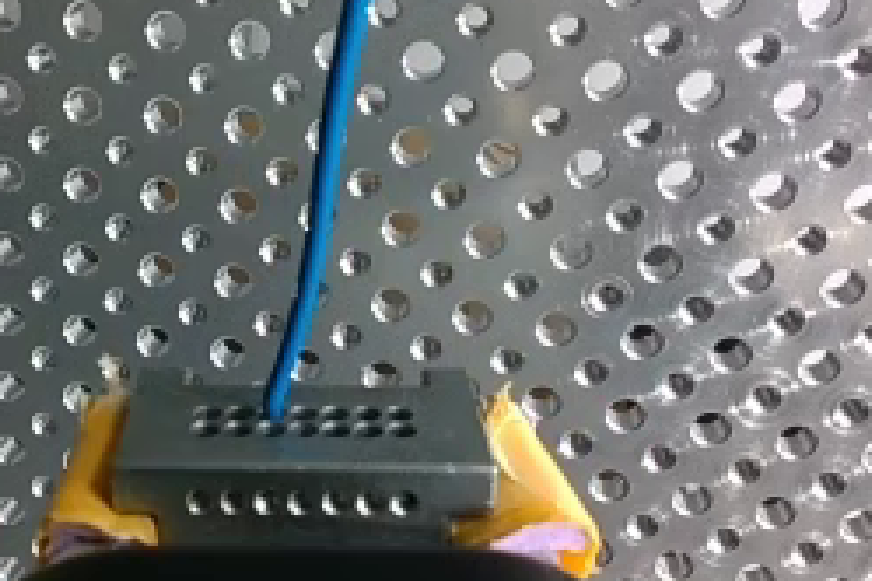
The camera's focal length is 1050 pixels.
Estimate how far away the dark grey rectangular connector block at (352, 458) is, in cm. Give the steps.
Physical size ≈ 4.1 cm
Endpoints: (117, 458), (492, 458)
Size in pixels = 492 - 117 = 375 px
Distance from the camera = focal length · physical size / size in pixels = 1050 · 4.1 / 375 = 11.5 cm
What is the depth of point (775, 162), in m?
0.23
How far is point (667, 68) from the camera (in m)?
0.23
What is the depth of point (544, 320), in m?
0.26
